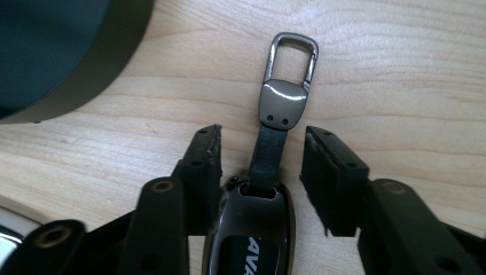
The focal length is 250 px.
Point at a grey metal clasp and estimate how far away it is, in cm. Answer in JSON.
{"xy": [282, 95], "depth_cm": 9.3}
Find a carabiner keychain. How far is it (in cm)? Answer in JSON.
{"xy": [250, 241], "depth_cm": 8.8}
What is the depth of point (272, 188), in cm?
9.4
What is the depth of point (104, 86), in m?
0.117
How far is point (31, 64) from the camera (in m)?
0.117
